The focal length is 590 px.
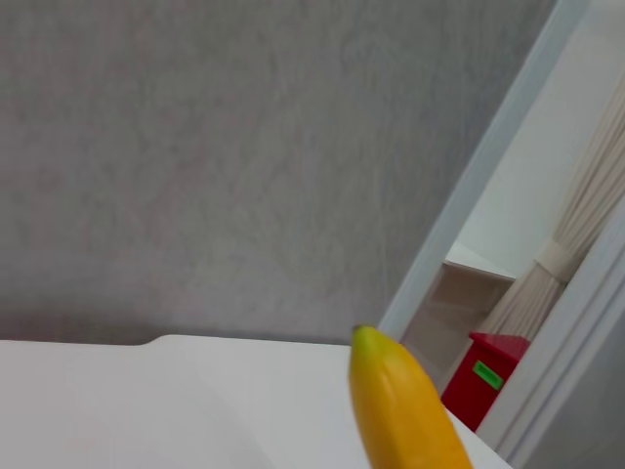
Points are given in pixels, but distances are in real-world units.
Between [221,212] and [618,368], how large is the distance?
4.466ft

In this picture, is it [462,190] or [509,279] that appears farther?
[509,279]

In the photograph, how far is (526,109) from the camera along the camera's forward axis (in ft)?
2.731

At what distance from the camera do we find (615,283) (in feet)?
4.814

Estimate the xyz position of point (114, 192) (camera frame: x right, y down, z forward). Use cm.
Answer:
(-17.0, -3.9, 53.3)

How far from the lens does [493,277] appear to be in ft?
6.253

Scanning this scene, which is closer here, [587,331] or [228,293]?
[228,293]

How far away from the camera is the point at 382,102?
26.33 inches

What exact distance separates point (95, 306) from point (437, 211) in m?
0.475

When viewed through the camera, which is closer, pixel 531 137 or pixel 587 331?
pixel 587 331

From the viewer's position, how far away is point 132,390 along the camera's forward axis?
1.711 ft

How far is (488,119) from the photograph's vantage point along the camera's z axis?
2.632 feet

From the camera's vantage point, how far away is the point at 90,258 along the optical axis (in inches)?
21.63

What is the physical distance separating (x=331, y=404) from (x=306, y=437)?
92 mm

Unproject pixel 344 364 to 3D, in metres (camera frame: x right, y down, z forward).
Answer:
(0.050, 0.167, 0.775)

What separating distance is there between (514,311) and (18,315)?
168.3 cm

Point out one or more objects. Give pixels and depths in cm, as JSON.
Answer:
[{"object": "red box", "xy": [484, 376], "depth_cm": 162.8}]

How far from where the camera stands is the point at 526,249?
1941 millimetres
